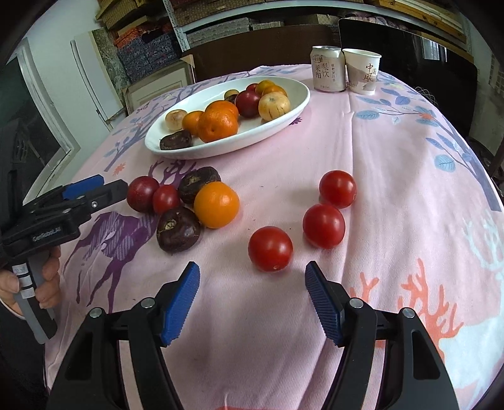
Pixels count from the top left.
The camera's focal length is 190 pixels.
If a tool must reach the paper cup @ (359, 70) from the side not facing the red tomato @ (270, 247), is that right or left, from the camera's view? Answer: right
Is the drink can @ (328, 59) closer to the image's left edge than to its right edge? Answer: no
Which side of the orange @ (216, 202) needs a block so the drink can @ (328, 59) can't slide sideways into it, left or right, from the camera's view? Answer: right
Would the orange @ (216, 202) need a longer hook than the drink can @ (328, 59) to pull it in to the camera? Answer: no
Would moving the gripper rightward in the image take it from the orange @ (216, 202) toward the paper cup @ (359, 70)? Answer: yes
